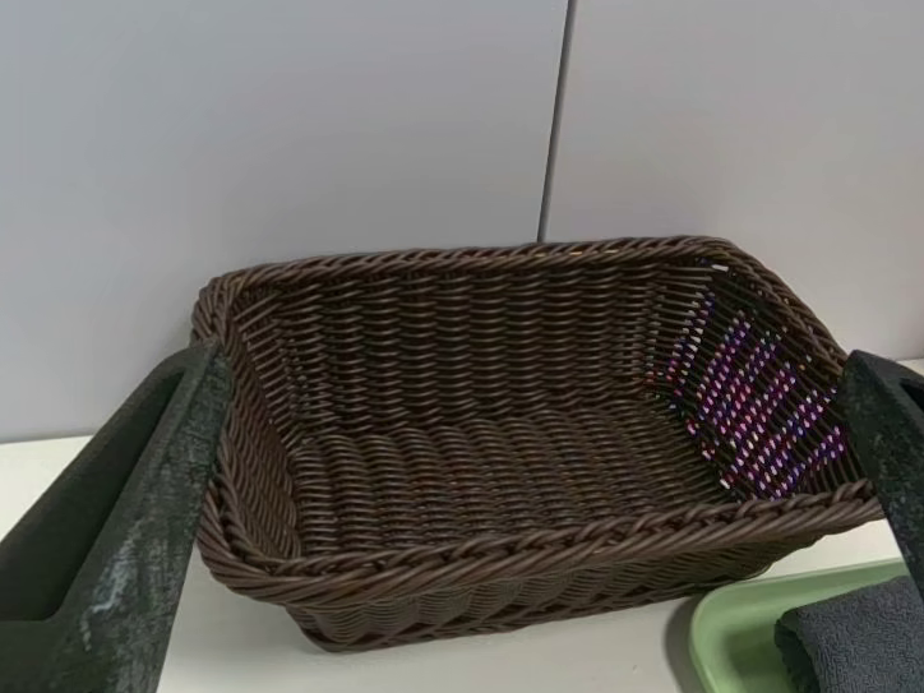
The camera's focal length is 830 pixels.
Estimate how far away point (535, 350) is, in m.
0.466
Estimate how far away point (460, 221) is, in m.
0.426
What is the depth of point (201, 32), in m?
0.342
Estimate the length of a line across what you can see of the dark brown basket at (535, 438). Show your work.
True size: about 18.7 cm
Edge pixels: (503, 249), (550, 619)
Size in pixels = sqrt((550 - 503)^2 + (619 - 249)^2) = 373 px
